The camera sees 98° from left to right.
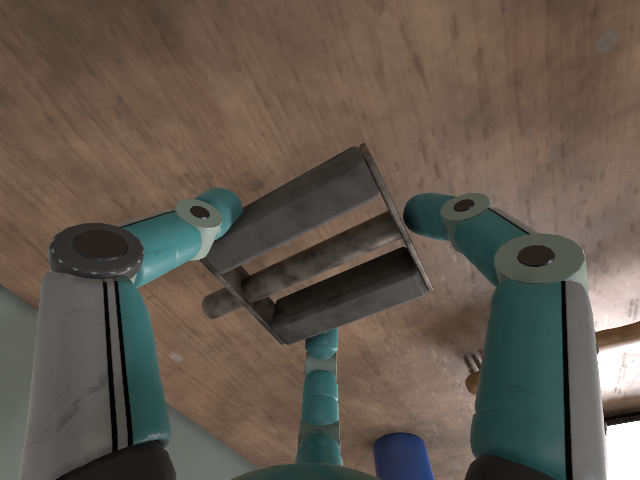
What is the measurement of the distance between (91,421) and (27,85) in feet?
0.77

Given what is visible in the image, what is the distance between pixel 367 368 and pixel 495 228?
28.4 cm

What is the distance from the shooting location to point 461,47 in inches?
6.25

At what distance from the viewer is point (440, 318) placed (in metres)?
0.27

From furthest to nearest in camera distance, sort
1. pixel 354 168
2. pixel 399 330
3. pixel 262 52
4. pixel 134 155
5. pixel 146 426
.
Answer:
pixel 399 330, pixel 134 155, pixel 262 52, pixel 354 168, pixel 146 426

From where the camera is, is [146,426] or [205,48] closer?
[146,426]

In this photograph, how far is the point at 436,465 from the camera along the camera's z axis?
0.45 meters

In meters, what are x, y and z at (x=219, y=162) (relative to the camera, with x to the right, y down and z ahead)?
(-0.072, -0.055, 0.197)

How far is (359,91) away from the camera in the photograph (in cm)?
17.1

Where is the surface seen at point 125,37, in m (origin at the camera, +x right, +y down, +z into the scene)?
(-0.112, -0.117, 0.159)

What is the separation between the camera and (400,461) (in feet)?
1.20

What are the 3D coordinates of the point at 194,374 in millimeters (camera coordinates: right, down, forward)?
(-151, 162, 333)

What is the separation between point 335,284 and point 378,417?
0.33 metres

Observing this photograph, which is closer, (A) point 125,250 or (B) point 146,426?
(B) point 146,426

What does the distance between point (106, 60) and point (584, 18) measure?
27.3 centimetres

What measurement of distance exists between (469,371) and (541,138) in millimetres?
235

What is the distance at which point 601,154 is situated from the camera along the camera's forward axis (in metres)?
0.19

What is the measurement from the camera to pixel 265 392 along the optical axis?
0.35 metres

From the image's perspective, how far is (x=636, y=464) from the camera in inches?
15.61

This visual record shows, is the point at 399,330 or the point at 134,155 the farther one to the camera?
the point at 399,330

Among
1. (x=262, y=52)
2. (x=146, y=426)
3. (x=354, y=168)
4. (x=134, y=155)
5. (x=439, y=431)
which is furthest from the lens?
(x=439, y=431)

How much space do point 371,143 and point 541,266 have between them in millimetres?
144

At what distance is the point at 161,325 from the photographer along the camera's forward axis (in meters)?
0.29
